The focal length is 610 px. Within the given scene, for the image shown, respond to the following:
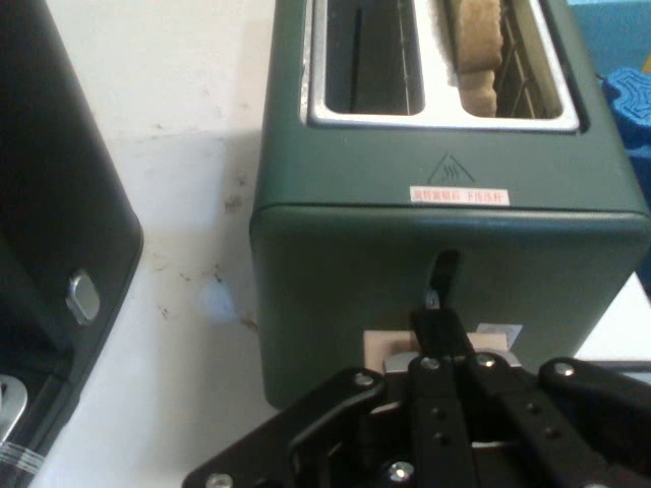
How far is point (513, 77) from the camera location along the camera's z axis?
258mm

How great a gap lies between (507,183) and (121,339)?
0.224 metres

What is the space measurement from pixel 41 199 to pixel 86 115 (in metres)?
0.052

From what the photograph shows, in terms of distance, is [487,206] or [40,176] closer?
[487,206]

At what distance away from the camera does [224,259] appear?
1.187 ft

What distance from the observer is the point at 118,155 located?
411 mm

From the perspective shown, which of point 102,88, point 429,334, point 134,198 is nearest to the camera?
point 429,334

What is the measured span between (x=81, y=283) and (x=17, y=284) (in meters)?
0.042

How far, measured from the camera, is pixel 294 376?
27.0 centimetres

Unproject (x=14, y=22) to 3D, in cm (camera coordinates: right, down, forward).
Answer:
(-11.3, -8.0, 22.5)

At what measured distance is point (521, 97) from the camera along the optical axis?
0.815ft

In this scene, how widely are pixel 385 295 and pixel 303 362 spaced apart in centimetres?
6.2

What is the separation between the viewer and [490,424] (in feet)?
0.418

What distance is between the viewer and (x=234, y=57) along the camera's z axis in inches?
18.84

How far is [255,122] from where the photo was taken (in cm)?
43.5

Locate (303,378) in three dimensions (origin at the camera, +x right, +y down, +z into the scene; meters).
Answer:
(-0.010, 0.060, 0.270)

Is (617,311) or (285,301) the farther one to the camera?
(617,311)

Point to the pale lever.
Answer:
(392, 347)
